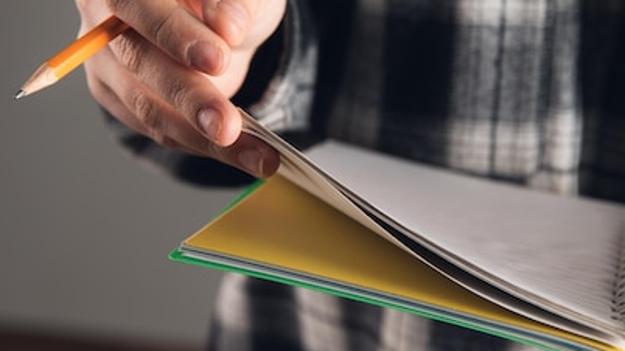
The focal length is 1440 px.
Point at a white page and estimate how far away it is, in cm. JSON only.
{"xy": [496, 229], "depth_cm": 54.8}
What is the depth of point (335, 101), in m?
0.690
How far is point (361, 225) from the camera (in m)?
0.523
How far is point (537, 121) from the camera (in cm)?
63.9
